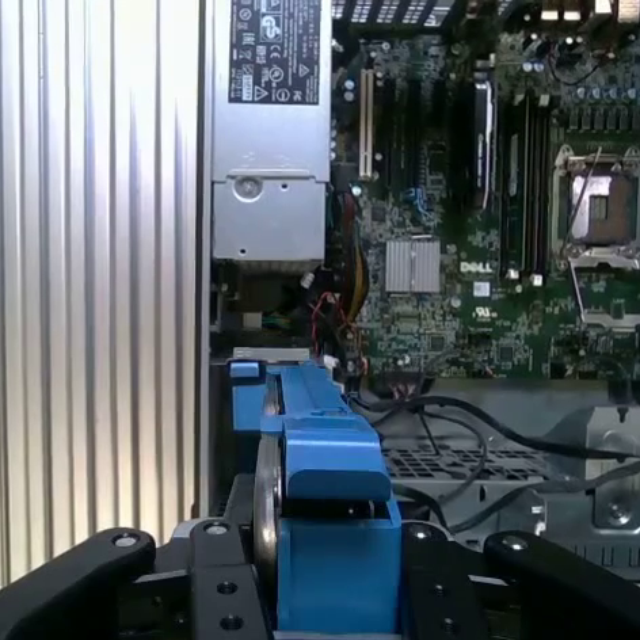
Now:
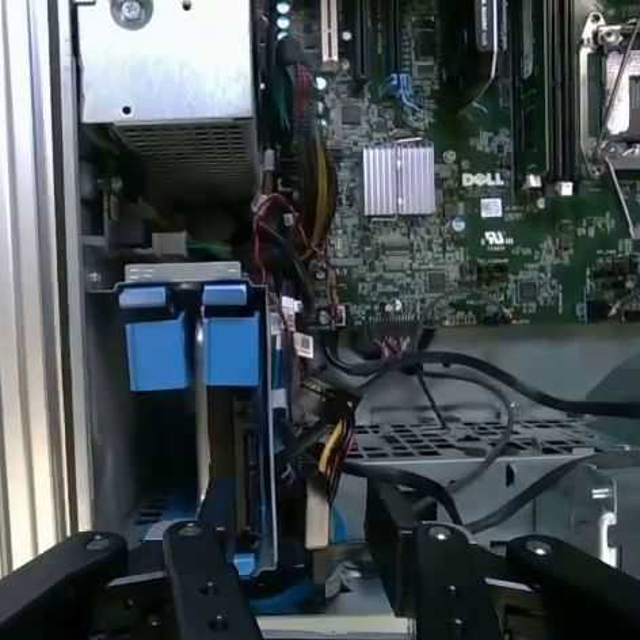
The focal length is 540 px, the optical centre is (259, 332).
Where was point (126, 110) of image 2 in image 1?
[242, 251]
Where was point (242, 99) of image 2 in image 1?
[317, 248]
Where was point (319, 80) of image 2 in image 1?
[355, 190]
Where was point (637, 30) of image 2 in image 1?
[597, 161]
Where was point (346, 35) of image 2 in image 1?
[378, 156]
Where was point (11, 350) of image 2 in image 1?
[107, 379]
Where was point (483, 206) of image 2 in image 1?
[475, 288]
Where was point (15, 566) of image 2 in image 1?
hidden
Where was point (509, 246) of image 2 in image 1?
[493, 318]
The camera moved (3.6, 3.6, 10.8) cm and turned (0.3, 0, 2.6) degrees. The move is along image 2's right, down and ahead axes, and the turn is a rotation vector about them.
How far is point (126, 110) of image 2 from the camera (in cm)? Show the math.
Match in image 1: (242, 251)
Lens distortion: small
Corrected for the turn = (242, 251) rotated by (-0.3, 0, -2.6) degrees = (238, 255)
Shift in y = 255 − 110 = 145 px
Pixels from centre = 255 − 332 = -77 px
Depth = (focal length × move down − pixels from centre × move ahead) ÷ shift = (540 × 3.6 − (-77) × 10.8) ÷ 145 = (1944 − (-831.6)) ÷ 145 = 2775.6 ÷ 145 = 19.1 cm
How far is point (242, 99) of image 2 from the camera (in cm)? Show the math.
Match in image 1: (317, 248)
Lens distortion: small
Corrected for the turn = (317, 248) rotated by (-0.3, 0, -2.6) degrees = (313, 248)
Shift in y = 248 − 99 = 149 px
Pixels from centre = 248 − 332 = -84 px
Depth = (focal length × move down − pixels from centre × move ahead) ÷ shift = (540 × 3.6 − (-84) × 10.8) ÷ 149 = (1944 − (-907.2)) ÷ 149 = 2851.2 ÷ 149 = 19.1 cm
